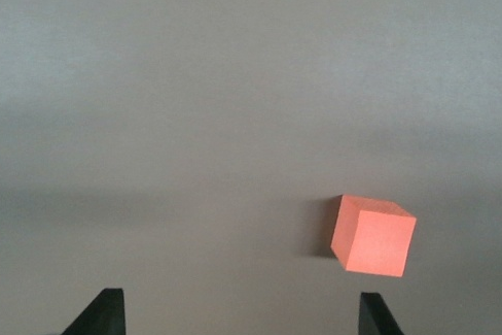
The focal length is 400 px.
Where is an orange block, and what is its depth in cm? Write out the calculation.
Location: (370, 243)
Endpoints: (335, 228), (409, 244)
Apparent span = sqrt((409 - 335)^2 + (244 - 228)^2) = 76 px
Physical span ≈ 7.5 cm
Distance = focal length * physical span / apparent span = 400 * 7.5 / 76 = 39.5 cm
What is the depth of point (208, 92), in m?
0.402
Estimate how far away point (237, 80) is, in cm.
40.3
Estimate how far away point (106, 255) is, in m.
0.421
